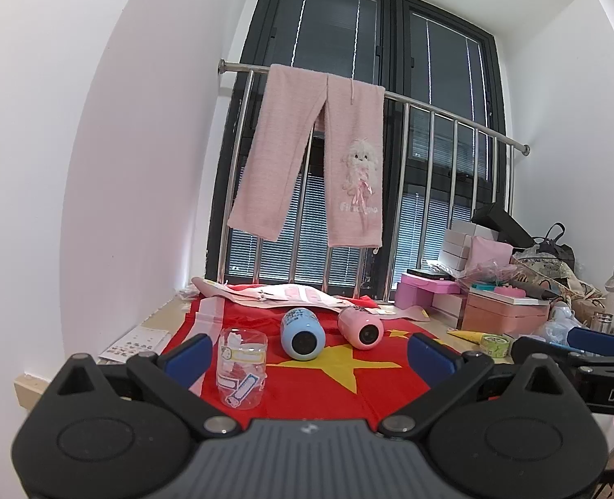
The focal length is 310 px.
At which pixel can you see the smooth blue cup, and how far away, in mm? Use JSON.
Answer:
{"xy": [300, 333], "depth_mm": 534}

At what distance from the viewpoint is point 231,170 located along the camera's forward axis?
107.3cm

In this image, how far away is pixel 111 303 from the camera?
1.477ft

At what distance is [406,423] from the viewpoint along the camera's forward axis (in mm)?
59

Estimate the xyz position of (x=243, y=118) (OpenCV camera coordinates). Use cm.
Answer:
(-23.9, -49.2, 106.1)

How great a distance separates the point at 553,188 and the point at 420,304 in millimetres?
933

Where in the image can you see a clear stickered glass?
(242, 363)

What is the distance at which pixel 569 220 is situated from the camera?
100.3 cm

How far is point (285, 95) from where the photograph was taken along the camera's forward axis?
102.7 centimetres

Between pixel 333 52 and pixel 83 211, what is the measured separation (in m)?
1.350

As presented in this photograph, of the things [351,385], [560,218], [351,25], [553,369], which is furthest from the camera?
[351,25]

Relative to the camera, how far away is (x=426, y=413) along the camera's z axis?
6.3 cm

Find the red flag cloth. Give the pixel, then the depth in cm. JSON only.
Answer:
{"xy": [312, 380], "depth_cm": 46.0}

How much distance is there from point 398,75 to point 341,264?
3.128 feet

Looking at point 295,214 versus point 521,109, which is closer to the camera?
point 295,214

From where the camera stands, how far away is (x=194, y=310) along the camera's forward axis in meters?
0.764

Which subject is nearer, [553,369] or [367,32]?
[553,369]

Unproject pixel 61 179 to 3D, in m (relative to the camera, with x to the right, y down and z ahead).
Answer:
(-0.297, -0.088, 0.274)

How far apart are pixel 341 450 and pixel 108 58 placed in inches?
18.73

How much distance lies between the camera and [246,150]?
3.706 feet
